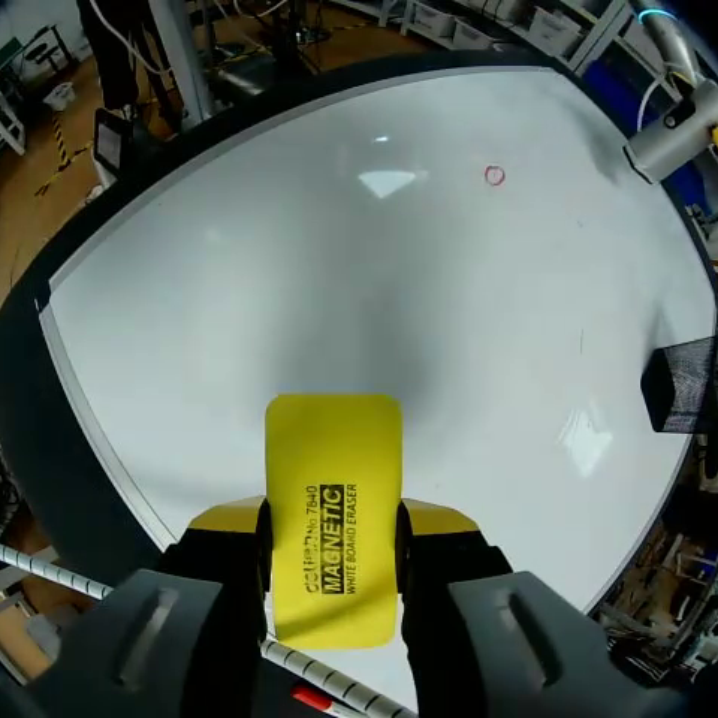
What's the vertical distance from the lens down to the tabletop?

~7.4 inches

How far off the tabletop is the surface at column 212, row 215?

~0.0 inches

